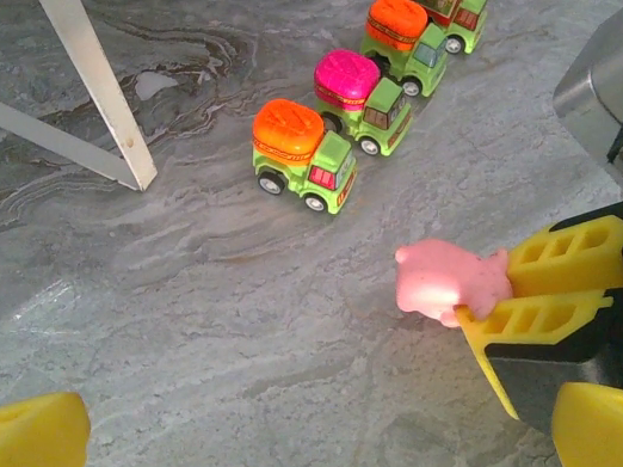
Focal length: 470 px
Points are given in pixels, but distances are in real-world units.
**I'd like to know the distance between the spot at pixel (x=30, y=226) and the spot at pixel (x=50, y=329).**
Approximately 0.050 m.

**Please estimate how far the spot at pixel (x=473, y=223) lies from the spot at pixel (x=270, y=219).**
Approximately 0.098 m.

**Give the depth of the spot at pixel (x=376, y=290) relative to the camera.**
Approximately 0.208 m.

**Let me know the depth of the spot at pixel (x=30, y=226).**
Approximately 0.208 m.

